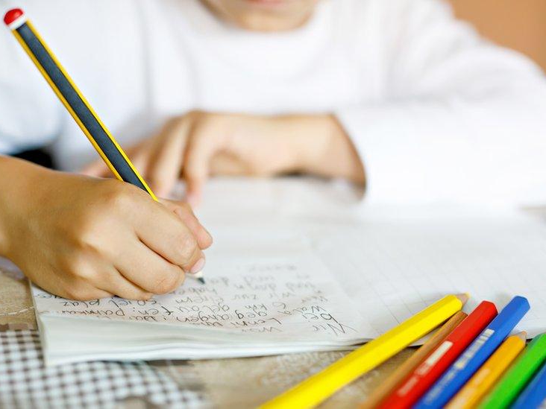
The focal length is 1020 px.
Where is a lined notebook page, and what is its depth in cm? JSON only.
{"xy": [239, 299], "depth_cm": 45.6}
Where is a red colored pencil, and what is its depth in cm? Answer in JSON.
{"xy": [440, 357], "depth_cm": 38.7}
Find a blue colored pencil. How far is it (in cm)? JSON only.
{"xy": [475, 355], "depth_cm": 39.1}
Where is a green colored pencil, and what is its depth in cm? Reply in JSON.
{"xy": [520, 372], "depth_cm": 38.7}
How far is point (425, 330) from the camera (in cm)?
41.8
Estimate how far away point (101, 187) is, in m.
0.436
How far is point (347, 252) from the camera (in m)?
0.516
